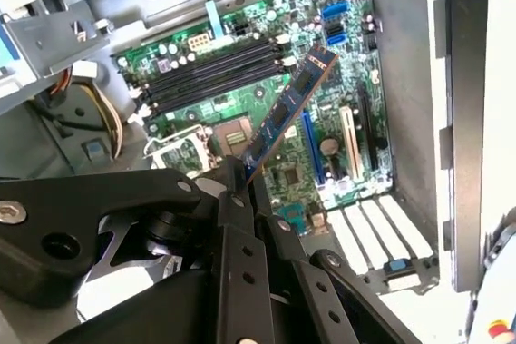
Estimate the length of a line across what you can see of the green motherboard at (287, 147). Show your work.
Physical size ≈ 25.1 cm
Edge pixels: (235, 11), (320, 231)
Size in pixels = √((320 − 235)² + (231 − 11)²) = 236 px
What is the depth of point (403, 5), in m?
0.268
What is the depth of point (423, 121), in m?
0.300
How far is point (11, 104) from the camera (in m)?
0.256
